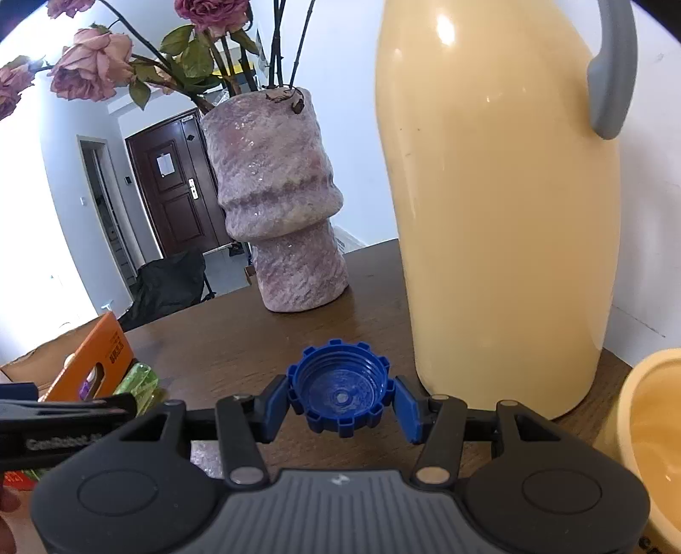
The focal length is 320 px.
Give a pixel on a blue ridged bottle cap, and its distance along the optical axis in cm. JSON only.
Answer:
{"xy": [341, 390], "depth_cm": 14.1}

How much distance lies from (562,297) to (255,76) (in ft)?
0.972

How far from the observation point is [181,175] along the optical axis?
3.681m

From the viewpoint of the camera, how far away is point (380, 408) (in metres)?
0.125

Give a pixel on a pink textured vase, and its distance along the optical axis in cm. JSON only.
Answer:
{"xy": [277, 200], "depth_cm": 27.9}

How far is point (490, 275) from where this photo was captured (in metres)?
0.125

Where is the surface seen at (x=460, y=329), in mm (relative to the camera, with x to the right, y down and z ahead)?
(59, 11, 149)

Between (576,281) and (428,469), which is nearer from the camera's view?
(428,469)

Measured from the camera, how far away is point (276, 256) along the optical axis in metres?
0.320

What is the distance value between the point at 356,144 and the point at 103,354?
29.18 inches

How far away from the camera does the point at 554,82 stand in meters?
0.075

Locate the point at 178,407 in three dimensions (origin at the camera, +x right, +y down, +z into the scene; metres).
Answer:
(-0.048, 0.029, 0.081)

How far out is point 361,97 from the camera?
1.991 ft

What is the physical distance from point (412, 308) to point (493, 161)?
0.107 metres

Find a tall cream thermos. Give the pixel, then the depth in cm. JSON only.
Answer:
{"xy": [498, 213], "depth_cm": 11.1}

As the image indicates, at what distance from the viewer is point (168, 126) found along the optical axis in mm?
3335

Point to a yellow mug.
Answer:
[651,439]

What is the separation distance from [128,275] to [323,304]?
3.623 m

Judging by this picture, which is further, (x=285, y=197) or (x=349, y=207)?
(x=349, y=207)

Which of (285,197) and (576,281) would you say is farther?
(285,197)

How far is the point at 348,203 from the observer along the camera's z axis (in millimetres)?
1021
